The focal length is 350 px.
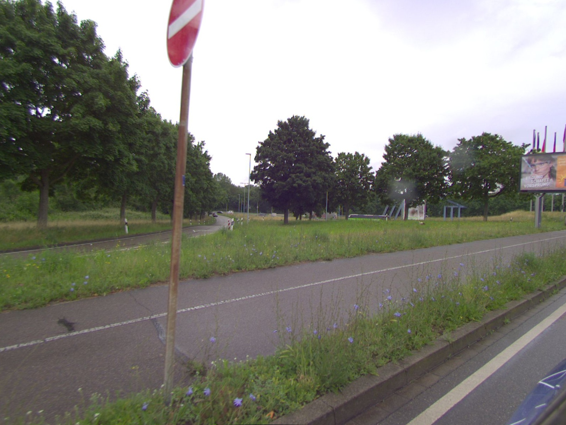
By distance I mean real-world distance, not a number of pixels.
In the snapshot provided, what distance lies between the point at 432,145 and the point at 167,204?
151ft

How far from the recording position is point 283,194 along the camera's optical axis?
4634cm

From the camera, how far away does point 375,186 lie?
189ft

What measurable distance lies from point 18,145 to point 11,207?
4259 centimetres

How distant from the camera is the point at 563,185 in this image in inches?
1013

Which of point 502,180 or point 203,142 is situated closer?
point 203,142

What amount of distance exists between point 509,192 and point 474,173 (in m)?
11.6

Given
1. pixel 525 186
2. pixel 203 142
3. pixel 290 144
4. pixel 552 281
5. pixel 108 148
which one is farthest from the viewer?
pixel 290 144

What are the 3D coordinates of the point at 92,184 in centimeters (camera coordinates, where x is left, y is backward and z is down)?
(1791, -3216, -255)

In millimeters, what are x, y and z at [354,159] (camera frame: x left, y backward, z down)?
(-12403, -61616, -8927)

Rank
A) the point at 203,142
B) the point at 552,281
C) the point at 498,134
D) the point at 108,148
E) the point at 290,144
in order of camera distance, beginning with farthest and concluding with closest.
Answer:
the point at 498,134, the point at 290,144, the point at 203,142, the point at 108,148, the point at 552,281

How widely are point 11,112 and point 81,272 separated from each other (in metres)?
13.4

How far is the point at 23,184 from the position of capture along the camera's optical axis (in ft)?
74.2

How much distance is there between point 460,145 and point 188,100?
5822 centimetres

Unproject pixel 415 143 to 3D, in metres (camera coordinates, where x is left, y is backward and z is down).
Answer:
(-20.33, -54.91, -10.15)

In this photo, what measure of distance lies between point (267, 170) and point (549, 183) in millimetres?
29437

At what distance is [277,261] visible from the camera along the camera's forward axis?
313 inches

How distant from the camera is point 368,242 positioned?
1201cm

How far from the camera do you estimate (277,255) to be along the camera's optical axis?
27.4 ft

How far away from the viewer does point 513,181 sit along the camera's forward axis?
49095 mm

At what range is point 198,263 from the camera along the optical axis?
24.2ft

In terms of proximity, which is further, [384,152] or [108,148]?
[384,152]
